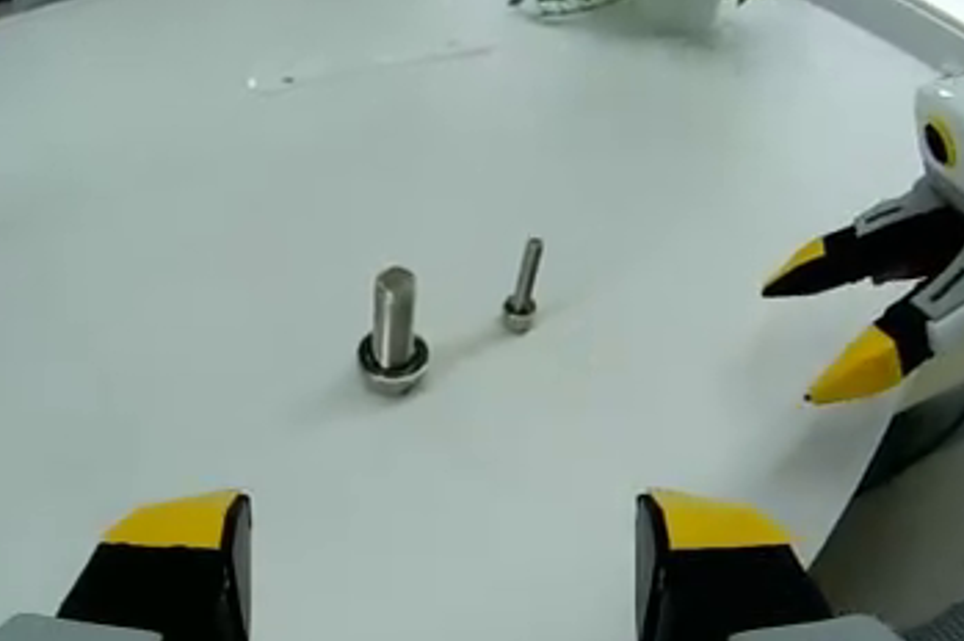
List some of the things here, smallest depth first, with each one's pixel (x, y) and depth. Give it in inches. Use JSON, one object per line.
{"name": "small metal bolt", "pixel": [390, 357], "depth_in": 11.3}
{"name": "small metal bolt", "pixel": [517, 310], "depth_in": 13.1}

